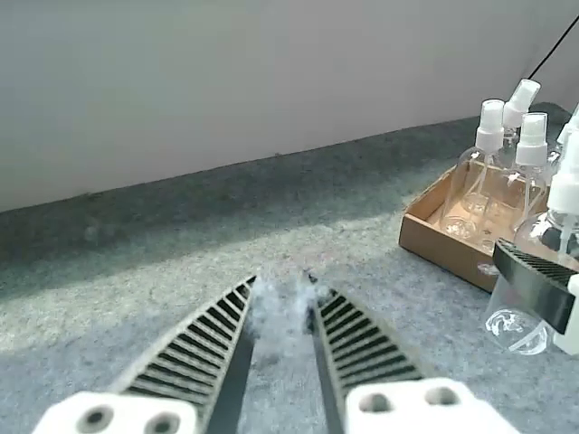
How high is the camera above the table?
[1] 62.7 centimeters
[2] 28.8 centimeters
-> [2] 28.8 centimeters
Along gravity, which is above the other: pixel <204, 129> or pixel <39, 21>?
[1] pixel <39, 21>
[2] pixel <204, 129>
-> [1] pixel <39, 21>
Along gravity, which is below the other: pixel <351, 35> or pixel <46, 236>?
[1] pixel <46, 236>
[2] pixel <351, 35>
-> [1] pixel <46, 236>
